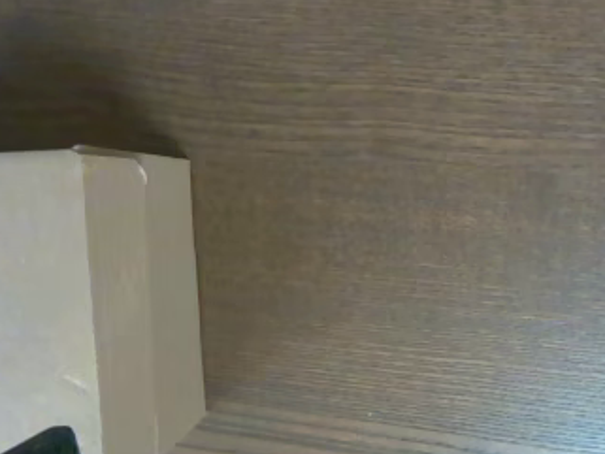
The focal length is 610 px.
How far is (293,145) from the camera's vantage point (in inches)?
12.37

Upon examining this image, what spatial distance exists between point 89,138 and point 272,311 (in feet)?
0.434

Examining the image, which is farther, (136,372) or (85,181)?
(136,372)

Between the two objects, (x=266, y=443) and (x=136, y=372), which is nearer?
(x=136, y=372)

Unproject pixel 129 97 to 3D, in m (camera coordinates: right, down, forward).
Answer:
(-0.088, -0.067, 0.331)

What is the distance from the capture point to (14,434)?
0.777 feet

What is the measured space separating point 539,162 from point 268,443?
201 millimetres

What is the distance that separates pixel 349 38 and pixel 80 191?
0.152 m

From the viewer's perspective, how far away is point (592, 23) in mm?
280

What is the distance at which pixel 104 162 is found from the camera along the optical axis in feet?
0.777

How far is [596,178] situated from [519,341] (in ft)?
0.293

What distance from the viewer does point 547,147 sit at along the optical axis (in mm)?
287

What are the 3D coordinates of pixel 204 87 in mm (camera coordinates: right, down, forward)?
(-49, -71, 323)

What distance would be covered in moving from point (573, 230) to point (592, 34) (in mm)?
95

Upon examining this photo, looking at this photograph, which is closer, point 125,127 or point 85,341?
point 85,341

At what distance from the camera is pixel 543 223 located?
0.289 metres

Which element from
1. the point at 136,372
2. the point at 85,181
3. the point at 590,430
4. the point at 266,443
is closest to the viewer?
the point at 85,181

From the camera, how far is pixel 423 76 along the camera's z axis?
0.298 m

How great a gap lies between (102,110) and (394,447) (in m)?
0.232

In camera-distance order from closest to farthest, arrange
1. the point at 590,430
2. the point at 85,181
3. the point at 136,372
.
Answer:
1. the point at 85,181
2. the point at 136,372
3. the point at 590,430

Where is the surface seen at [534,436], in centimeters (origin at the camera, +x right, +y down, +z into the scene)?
(11.7, 10.6, 29.4)

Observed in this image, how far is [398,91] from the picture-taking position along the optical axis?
0.301m

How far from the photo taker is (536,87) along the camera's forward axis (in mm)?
287
